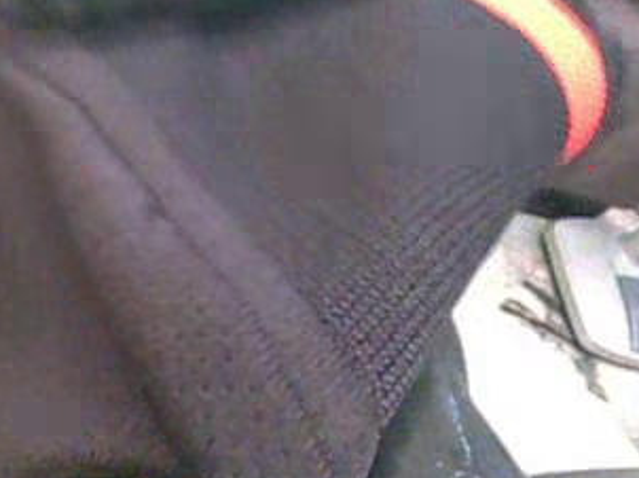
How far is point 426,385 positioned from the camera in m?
0.07

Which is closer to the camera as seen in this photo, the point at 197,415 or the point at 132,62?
the point at 197,415

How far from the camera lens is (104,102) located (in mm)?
78

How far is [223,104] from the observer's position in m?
0.08

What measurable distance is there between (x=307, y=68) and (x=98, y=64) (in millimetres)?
21

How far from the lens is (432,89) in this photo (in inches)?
3.11

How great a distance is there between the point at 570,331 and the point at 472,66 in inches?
49.21

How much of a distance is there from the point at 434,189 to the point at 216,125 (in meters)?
0.02

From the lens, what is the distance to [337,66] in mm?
83

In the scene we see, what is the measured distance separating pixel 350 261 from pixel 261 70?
0.086 ft

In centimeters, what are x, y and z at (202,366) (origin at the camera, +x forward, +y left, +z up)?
(6.0, 0.9, -0.9)

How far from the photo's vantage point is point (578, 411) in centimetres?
118.6

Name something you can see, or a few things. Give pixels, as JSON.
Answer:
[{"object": "cloth", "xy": [66, 288]}]

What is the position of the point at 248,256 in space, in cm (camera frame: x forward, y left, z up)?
(6.8, 0.6, -0.2)

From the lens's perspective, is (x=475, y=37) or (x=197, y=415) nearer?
(x=197, y=415)

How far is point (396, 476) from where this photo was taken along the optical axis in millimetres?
64

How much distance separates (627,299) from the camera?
131.5cm
